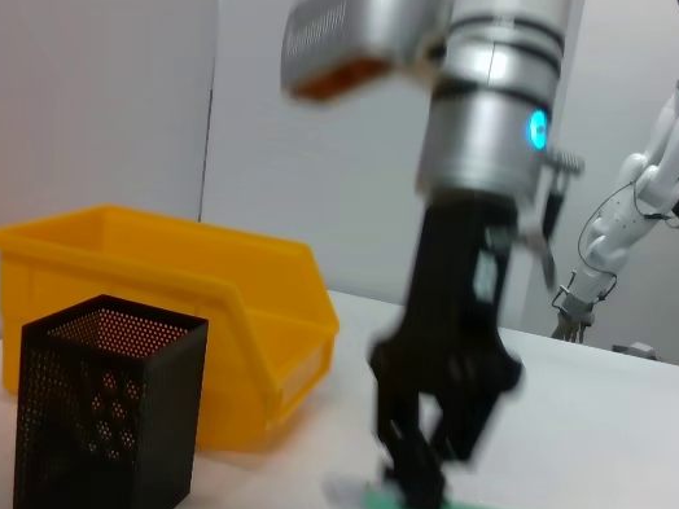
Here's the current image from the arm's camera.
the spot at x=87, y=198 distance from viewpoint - 0.747m.
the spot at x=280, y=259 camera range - 0.607m.
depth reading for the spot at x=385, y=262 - 0.923m.
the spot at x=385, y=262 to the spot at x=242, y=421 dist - 0.440m.
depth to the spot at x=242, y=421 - 0.511m.
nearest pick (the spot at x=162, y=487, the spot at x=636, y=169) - The spot at x=162, y=487.
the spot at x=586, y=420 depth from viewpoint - 0.661m.
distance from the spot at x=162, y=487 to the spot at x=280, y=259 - 0.219m.
